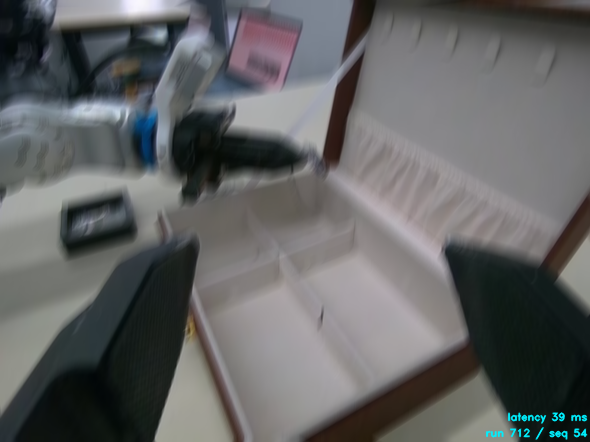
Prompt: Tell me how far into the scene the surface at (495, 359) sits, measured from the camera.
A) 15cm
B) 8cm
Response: B) 8cm

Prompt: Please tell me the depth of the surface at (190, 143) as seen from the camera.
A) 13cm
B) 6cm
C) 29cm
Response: C) 29cm

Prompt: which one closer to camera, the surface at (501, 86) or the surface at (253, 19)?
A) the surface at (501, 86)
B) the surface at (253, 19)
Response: A) the surface at (501, 86)

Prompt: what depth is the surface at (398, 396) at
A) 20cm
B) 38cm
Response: A) 20cm

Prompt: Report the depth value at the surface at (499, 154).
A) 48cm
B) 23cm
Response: B) 23cm

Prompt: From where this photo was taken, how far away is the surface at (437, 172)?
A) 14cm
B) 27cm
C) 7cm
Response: B) 27cm

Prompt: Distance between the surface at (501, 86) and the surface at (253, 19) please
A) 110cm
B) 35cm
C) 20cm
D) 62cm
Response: A) 110cm

